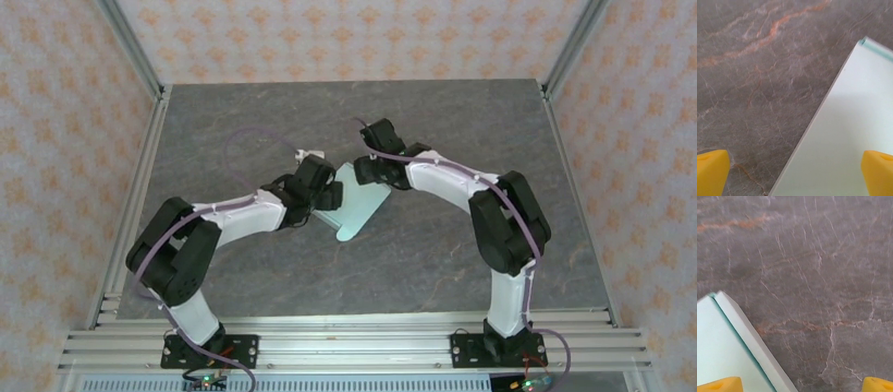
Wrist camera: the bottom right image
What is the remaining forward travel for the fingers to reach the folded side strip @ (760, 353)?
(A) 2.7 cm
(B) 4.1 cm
A
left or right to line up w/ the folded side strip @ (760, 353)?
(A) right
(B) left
B
